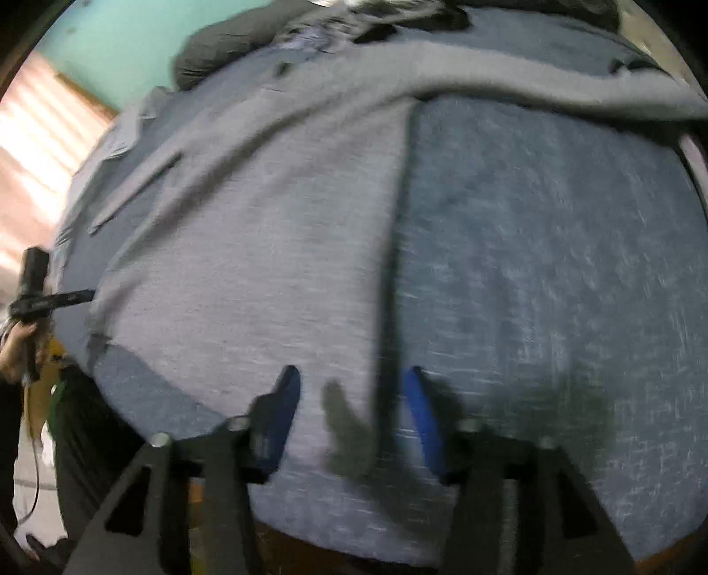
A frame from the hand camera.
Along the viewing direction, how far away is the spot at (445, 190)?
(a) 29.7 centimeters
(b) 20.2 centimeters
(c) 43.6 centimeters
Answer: (b) 20.2 centimeters
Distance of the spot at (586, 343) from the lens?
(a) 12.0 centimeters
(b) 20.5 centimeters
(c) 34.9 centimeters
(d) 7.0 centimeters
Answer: (a) 12.0 centimeters
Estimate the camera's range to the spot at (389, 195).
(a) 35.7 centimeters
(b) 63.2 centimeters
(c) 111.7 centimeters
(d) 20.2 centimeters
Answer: (d) 20.2 centimeters
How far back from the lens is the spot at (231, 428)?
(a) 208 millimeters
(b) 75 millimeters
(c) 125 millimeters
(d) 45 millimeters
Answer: (b) 75 millimeters
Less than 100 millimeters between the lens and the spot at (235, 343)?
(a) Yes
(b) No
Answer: (b) No
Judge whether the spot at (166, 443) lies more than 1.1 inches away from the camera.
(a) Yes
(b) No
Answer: (a) Yes
